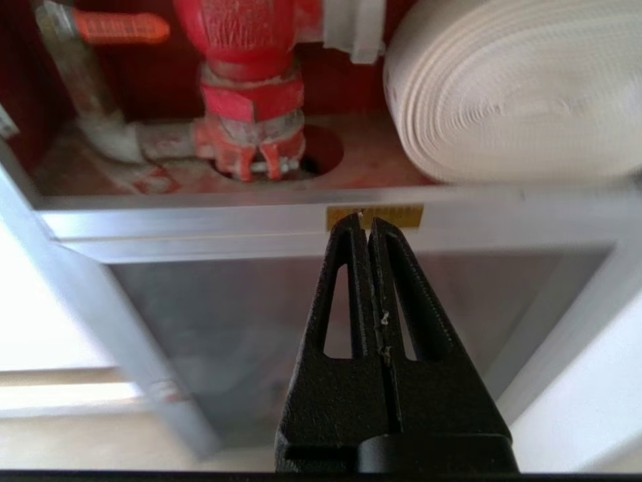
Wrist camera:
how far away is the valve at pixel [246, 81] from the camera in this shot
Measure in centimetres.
36.2 cm

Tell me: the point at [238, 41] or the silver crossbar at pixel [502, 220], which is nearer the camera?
the point at [238, 41]

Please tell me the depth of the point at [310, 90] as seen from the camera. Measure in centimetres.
48.8 cm

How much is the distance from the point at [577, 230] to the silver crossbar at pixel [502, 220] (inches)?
3.4 in

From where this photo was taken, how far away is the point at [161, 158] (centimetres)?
44.2 cm

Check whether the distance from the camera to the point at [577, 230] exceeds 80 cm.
no

